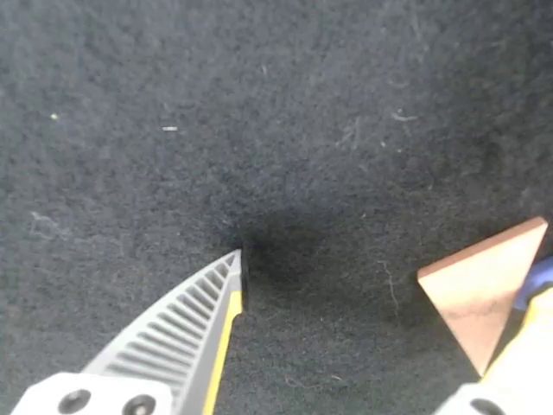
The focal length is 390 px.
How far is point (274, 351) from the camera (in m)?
0.140
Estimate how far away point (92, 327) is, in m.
0.135
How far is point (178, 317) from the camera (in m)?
0.094
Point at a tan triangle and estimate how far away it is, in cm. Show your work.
Location: (484, 290)
Endpoints: (432, 262), (514, 298)
Span in pixels = sqrt((514 - 432)**2 + (298 - 262)**2) = 90 px
Physical span ~ 2.7 cm
Depth = focal length * physical span / span in pixels = 390 * 2.7 / 90 = 11.7 cm
